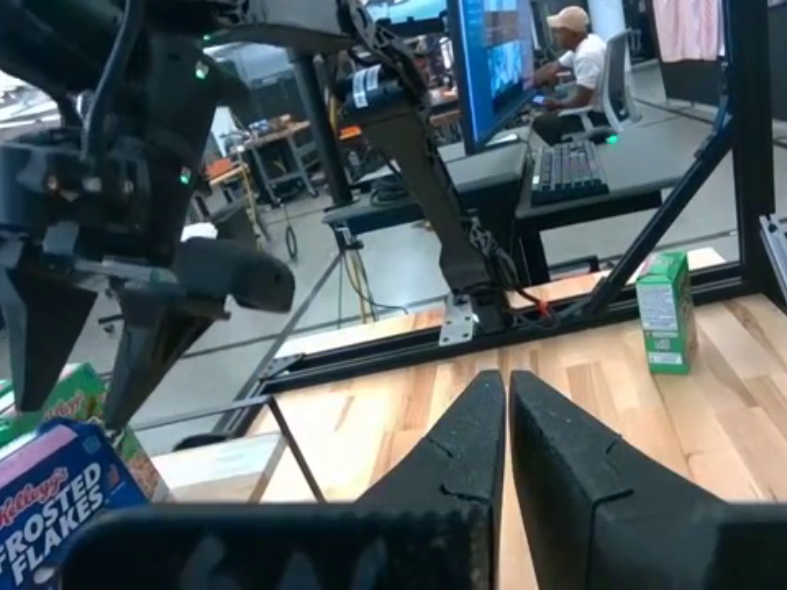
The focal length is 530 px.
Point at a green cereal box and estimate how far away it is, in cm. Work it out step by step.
Position in the image: (661, 287)
Edges: (659, 253), (673, 372)
Span in the image = √((673 - 659)² + (372 - 253)²) = 120 px
True span ≈ 13.5 cm
Depth = focal length · true span / span in the image = 530 · 13.5 / 120 = 59.6 cm
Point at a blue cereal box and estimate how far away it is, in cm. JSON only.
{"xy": [10, 508], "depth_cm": 23.4}
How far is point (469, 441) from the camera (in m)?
0.073
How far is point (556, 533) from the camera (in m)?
0.071
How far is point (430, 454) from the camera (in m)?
0.069
